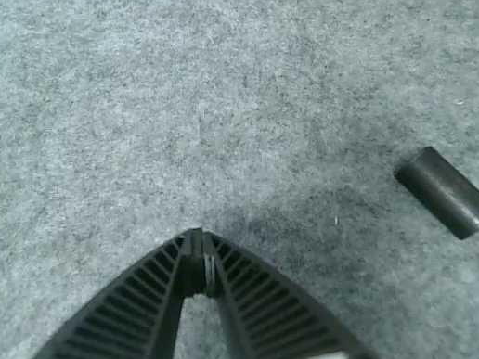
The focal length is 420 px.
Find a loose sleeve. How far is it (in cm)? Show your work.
Location: (446, 192)
Endpoints: (428, 210), (462, 174)
Span in pixels = √((462 − 428)² + (210 − 174)²) = 50 px
True span ≈ 1.8 cm
Distance from the camera = focal length × true span ÷ span in pixels = 420 × 1.8 ÷ 50 = 15.1 cm
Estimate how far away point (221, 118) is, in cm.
19.0
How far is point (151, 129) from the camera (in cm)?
19.0
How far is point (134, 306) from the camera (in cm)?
9.5
